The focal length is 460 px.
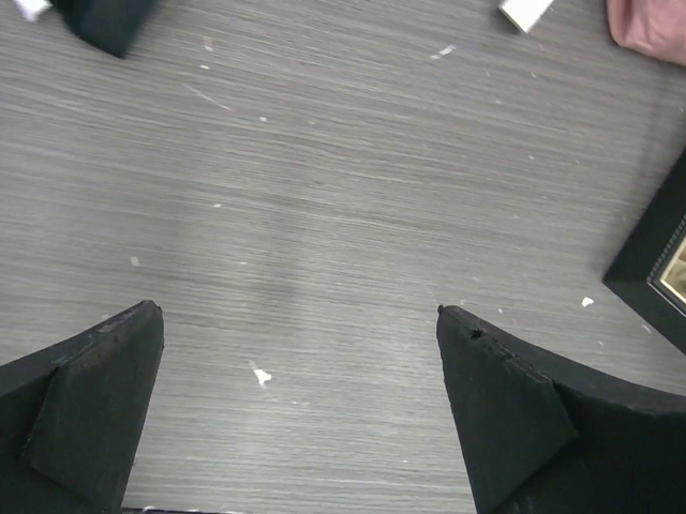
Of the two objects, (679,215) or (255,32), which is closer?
(255,32)

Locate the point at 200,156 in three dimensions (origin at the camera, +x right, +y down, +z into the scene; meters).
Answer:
(-0.102, -0.072, 0.326)

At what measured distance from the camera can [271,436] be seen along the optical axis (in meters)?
0.330

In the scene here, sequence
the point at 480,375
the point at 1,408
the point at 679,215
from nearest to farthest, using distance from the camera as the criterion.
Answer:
the point at 1,408 → the point at 480,375 → the point at 679,215

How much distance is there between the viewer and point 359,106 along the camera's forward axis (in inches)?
14.18

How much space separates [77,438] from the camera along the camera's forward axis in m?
0.090

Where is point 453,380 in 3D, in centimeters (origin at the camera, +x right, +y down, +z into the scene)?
(3.2, 3.6, 13.6)

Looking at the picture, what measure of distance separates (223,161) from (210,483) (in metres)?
0.230

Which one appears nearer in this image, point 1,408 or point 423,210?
point 1,408

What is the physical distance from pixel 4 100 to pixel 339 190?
239 millimetres

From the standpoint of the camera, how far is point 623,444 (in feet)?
0.217

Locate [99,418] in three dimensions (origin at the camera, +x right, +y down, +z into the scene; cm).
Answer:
(-5.5, 3.6, 9.9)

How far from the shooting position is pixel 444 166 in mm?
377

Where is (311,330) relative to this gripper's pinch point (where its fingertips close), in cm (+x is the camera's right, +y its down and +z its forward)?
(-0.9, 3.5, 19.3)

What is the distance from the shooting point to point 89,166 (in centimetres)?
30.5

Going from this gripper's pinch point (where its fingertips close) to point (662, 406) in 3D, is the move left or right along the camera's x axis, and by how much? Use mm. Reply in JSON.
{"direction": "right", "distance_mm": 60}

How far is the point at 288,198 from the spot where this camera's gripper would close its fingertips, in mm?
205

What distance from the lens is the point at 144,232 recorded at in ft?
1.027

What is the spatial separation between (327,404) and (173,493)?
12.4cm

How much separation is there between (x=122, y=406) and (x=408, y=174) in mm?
296

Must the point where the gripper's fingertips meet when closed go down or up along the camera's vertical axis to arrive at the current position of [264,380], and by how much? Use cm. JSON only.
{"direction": "down", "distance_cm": 7.1}

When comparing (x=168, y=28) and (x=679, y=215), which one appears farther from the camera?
(x=679, y=215)

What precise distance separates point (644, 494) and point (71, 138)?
0.348m

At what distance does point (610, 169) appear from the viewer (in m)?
0.420

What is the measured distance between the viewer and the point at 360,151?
35.9 centimetres

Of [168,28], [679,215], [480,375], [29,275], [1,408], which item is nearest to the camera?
[1,408]

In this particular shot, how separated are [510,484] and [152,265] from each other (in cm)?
27.5
